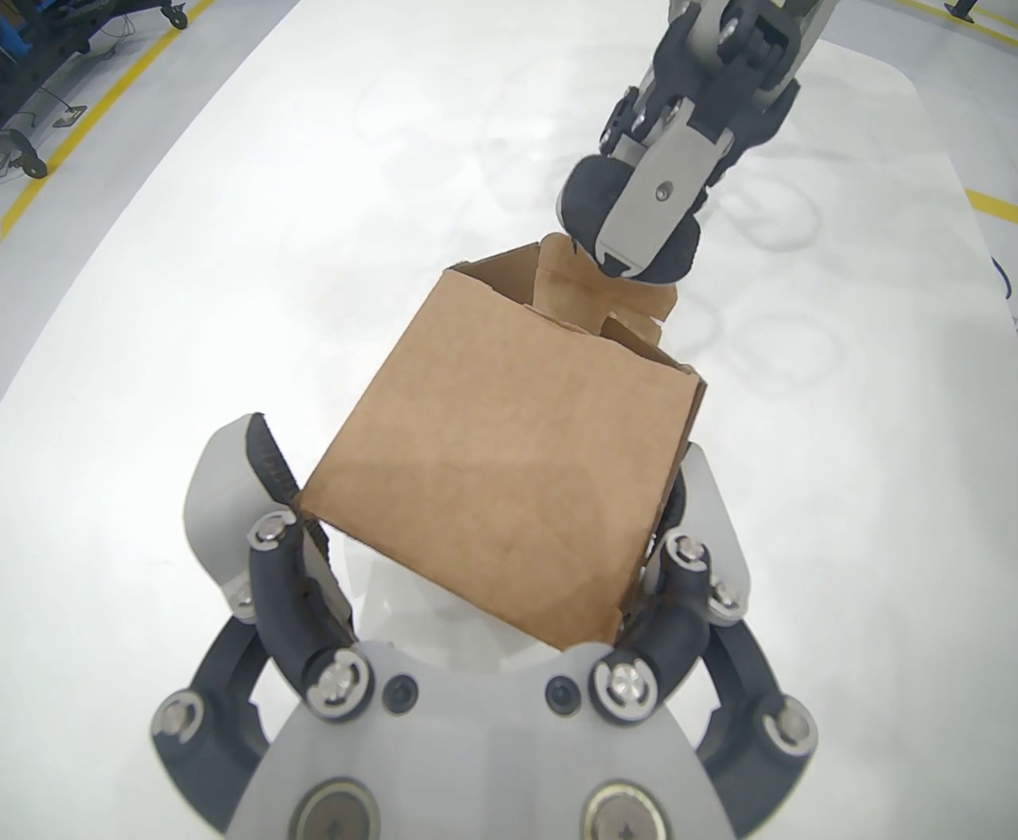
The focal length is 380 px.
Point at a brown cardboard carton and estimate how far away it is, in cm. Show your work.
Pixel: (507, 456)
Edges: (387, 359), (660, 510)
Apparent size = √((660 - 387)² + (510 - 359)²) = 312 px
Actual size ≈ 8.2 cm
Distance from the camera = focal length · actual size / apparent size = 380 · 8.2 / 312 = 10.0 cm
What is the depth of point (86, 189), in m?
1.112
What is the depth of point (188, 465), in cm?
17.4
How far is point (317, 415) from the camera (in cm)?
18.4
